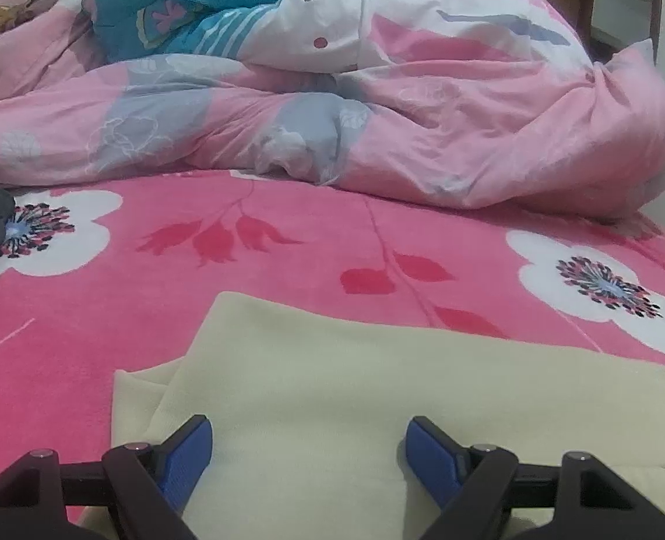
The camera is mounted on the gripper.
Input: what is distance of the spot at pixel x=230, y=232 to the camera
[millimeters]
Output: 375 mm
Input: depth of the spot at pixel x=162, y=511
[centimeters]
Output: 6.5 cm
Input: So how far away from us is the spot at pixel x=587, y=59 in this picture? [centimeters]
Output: 63.3 cm
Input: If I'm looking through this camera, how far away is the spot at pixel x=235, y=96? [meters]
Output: 0.581 m
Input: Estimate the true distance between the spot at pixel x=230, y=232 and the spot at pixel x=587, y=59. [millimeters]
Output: 715 mm
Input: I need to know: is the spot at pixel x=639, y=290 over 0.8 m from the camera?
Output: no
